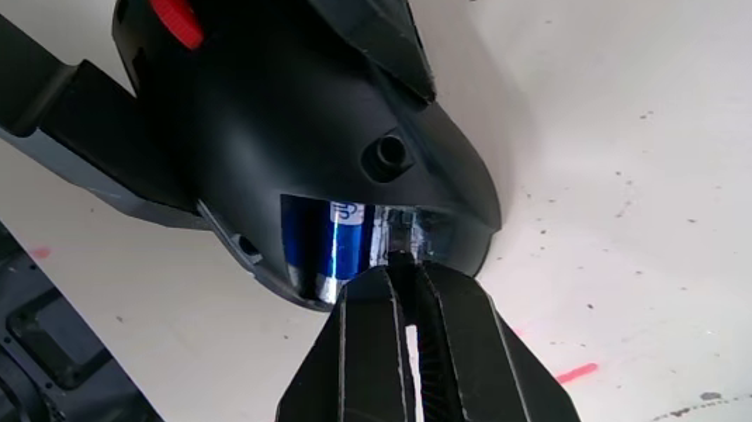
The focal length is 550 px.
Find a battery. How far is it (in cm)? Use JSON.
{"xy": [345, 256], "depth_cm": 12.3}
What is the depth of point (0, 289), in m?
0.330
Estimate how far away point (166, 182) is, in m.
0.125
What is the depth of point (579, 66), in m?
0.116
